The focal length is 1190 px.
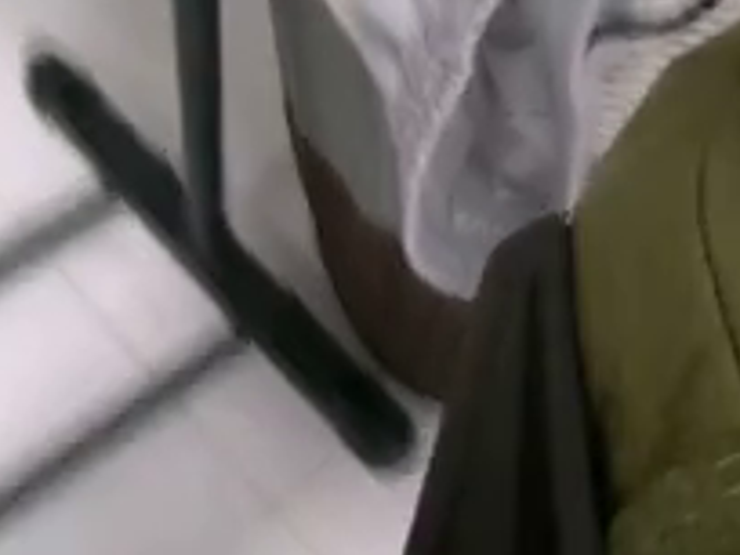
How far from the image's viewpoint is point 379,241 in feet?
2.271

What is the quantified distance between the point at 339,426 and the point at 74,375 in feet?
0.596

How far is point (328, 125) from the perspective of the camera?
65.7 centimetres

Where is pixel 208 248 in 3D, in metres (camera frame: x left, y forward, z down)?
(0.107, 0.816, -0.020)

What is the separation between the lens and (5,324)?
824mm

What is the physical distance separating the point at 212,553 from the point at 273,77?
38.7 cm

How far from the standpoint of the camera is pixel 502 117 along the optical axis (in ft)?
1.354

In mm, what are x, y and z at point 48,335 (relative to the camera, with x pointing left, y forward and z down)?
(216, 824, 40)

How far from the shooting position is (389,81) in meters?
0.435

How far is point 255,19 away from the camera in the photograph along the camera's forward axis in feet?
3.232

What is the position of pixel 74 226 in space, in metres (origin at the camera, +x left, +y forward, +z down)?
(0.208, 0.865, -0.036)

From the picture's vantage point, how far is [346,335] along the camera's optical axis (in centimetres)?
83.1

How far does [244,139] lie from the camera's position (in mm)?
911

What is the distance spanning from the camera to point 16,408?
31.27 inches
